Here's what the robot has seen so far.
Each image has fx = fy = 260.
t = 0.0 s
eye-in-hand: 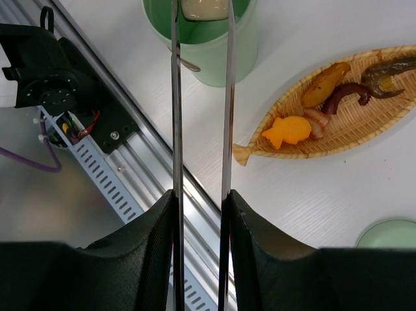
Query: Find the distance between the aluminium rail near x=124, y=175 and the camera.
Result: ~407 mm
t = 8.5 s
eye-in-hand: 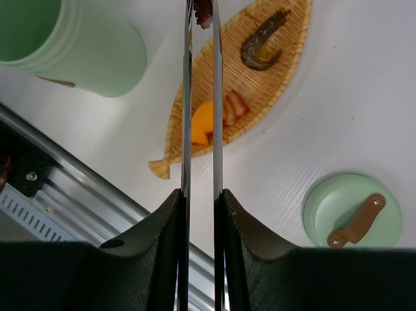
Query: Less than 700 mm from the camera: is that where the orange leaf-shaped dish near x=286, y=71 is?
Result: yes
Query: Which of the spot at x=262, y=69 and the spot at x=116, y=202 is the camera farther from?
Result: the spot at x=116, y=202
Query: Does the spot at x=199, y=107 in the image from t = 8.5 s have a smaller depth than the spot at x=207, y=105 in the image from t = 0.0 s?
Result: yes
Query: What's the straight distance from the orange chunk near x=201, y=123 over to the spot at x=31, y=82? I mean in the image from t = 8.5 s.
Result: ~277 mm
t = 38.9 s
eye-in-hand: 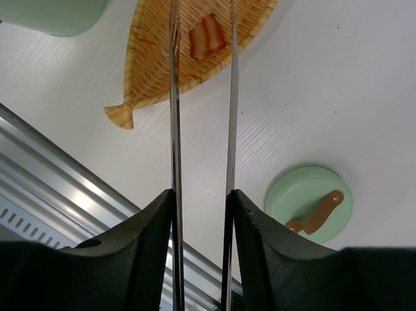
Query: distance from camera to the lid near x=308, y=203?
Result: ~304 mm
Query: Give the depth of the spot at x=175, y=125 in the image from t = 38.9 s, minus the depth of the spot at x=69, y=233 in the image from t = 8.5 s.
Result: -81 mm
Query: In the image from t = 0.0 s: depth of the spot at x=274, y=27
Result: ~353 mm
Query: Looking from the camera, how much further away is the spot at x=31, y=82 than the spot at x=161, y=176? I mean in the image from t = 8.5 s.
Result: ~85 mm
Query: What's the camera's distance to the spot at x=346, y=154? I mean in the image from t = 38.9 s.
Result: ~311 mm
